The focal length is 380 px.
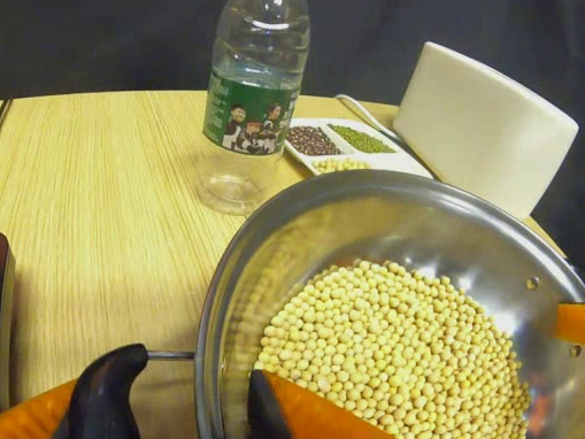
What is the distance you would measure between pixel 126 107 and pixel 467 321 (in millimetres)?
440

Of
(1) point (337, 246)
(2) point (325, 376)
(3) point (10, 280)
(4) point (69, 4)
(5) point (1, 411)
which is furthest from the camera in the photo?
(4) point (69, 4)

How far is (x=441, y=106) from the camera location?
440 mm

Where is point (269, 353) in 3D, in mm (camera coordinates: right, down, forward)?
(-8, 78, 180)

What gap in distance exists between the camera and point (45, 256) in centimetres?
19.8

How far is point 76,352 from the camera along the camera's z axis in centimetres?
15.7

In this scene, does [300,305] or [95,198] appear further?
[95,198]

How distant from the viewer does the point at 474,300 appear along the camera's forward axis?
0.247 meters

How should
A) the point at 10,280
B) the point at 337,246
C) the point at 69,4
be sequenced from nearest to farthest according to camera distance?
1. the point at 10,280
2. the point at 337,246
3. the point at 69,4

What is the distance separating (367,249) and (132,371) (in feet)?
0.560

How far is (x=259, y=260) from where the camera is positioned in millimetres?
165

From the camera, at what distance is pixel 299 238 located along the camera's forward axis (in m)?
0.197

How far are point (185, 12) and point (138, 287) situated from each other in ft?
1.485

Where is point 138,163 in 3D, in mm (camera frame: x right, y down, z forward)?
(-138, -59, 309)

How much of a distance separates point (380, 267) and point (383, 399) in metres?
0.102

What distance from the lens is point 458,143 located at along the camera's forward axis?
422 millimetres

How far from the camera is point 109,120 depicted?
0.367 metres

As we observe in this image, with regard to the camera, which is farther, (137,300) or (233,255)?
(137,300)

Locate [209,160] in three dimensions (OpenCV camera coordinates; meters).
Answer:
(-0.058, -0.049, 0.257)

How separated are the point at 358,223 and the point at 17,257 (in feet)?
0.728

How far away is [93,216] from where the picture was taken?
0.788ft

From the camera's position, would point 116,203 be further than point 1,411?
Yes
